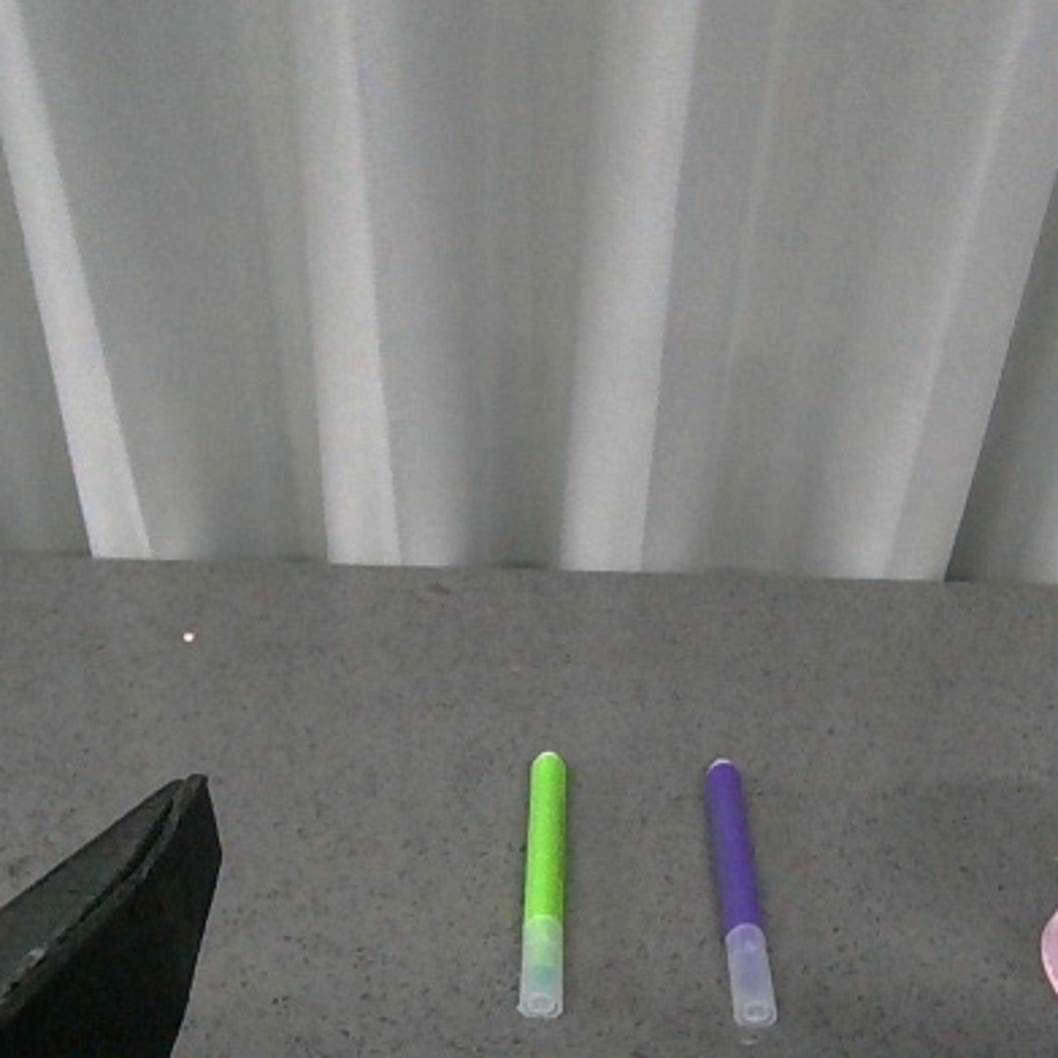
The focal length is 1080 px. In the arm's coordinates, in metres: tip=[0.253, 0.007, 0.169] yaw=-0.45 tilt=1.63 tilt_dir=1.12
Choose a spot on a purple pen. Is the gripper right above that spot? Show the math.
Purple pen: at (734, 891)
Going straight down, the gripper lands: below the picture
Offset right in the picture ≈ 0.074 m
Offset up in the picture ≈ 0.256 m
Picture right, in the arm's axes = (cos(yaw), sin(yaw)) = (cos(-0.45), sin(-0.45)) = (0.900, -0.435)
Picture up, in the arm's axes = (-sin(yaw), cos(yaw)) = (0.435, 0.900)
Move = offset right × picture right + offset up × picture up = 0.074 × (0.900, -0.435) + 0.256 × (0.435, 0.900) = (0.178, 0.198) m
Target = tip + move = (0.253, 0.007) + (0.178, 0.198) = (0.431, 0.205) m
Distance to move = √(0.178² + 0.198²) = 0.266 m
Lined up (within 0.02 m)? 0.266 ≥ 0.02, so no
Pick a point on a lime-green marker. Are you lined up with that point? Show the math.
Lime-green marker: at (545, 880)
Going straight down, the gripper lands: below the picture
Offset right in the picture ≈ -0.003 m
Offset up in the picture ≈ 0.257 m
Picture right, in the arm's axes = (cos(yaw), sin(yaw)) = (cos(-0.45), sin(-0.45)) = (0.900, -0.435)
Picture up, in the arm's axes = (-sin(yaw), cos(yaw)) = (0.435, 0.900)
Move = offset right × picture right + offset up × picture up = -0.003 × (0.900, -0.435) + 0.257 × (0.435, 0.900) = (0.109, 0.233) m
Target = tip + move = (0.253, 0.007) + (0.109, 0.233) = (0.362, 0.240) m
Distance to move = √(0.109² + 0.233²) = 0.257 m
Lined up (within 0.02 m)? 0.257 ≥ 0.02, so no
